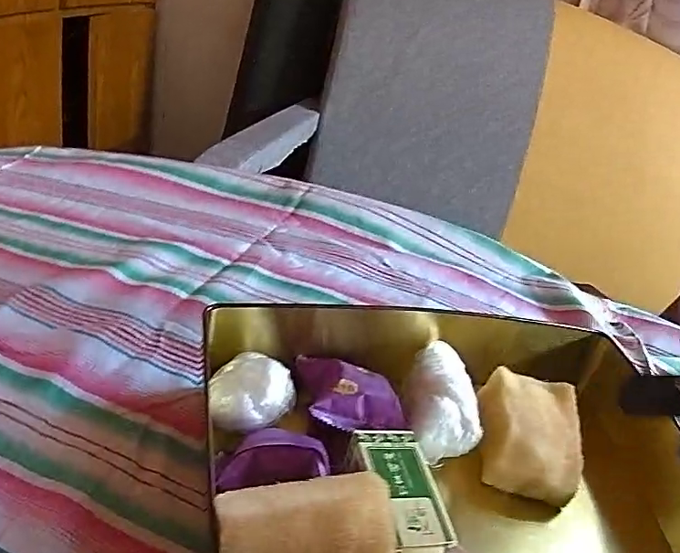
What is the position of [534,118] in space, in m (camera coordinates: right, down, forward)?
(0.361, -0.300, 0.959)

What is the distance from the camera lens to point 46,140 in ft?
3.268

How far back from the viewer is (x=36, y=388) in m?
0.272

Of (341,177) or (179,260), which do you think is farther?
(341,177)

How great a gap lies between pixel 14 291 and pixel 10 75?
708 mm

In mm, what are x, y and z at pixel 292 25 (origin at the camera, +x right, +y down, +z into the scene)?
(-66, -517, 1065)

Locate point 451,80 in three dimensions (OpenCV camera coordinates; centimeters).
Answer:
(21.6, -36.4, 98.0)

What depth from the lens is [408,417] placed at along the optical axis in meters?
0.288

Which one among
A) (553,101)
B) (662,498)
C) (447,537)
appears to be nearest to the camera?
(447,537)

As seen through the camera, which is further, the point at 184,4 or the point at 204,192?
the point at 184,4

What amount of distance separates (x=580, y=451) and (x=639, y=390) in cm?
8.7

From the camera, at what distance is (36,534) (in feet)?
0.639

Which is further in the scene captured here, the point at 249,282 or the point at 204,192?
the point at 204,192

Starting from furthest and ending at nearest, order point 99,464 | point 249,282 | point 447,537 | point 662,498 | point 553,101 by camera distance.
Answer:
point 553,101
point 249,282
point 662,498
point 99,464
point 447,537

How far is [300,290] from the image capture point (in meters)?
0.421

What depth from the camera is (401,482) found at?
9.15 inches

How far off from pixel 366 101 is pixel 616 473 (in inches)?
32.93

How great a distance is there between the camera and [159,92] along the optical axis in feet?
4.520

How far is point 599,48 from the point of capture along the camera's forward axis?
915 millimetres

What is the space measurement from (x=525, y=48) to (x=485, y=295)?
679 mm

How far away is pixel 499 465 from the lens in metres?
0.281

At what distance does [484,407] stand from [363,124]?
80.6cm

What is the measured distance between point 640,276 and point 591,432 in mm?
751
